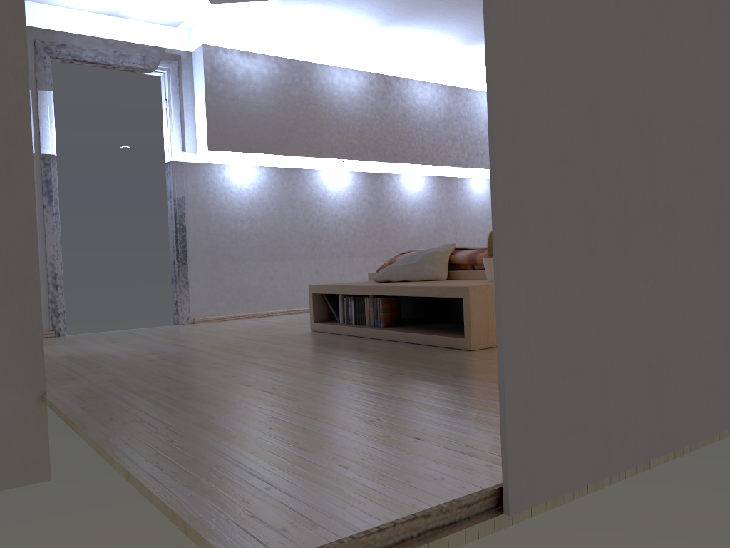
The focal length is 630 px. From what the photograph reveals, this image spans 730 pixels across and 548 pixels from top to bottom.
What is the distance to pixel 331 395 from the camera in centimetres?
213

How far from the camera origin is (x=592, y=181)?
1.22m

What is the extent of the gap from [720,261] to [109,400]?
76.6 inches

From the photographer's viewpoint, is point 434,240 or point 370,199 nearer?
point 370,199

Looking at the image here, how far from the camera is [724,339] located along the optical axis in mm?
1518

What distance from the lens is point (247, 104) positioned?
518 centimetres

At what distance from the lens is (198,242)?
16.9 ft

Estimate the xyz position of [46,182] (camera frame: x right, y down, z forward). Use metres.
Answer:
(-2.27, -0.65, 4.51)

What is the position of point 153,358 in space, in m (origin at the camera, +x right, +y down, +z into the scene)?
(-1.08, 0.43, 3.23)

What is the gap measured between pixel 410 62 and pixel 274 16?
5.63 feet

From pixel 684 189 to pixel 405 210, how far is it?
503 cm

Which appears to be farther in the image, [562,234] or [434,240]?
[434,240]

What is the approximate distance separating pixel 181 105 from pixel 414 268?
2.49 metres

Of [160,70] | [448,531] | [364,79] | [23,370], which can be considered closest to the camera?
[448,531]

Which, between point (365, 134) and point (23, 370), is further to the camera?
point (365, 134)

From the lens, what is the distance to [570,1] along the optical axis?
1.19m

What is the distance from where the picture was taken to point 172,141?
5.03m

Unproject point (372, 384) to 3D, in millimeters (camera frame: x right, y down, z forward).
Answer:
(27, 400, 2297)

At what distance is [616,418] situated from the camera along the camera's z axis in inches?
49.6

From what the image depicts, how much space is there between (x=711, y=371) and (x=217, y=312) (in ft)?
14.0

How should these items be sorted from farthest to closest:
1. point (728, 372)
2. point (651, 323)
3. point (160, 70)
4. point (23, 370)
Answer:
point (160, 70) → point (23, 370) → point (728, 372) → point (651, 323)

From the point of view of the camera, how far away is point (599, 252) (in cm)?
123

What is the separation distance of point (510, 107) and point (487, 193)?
6.15m
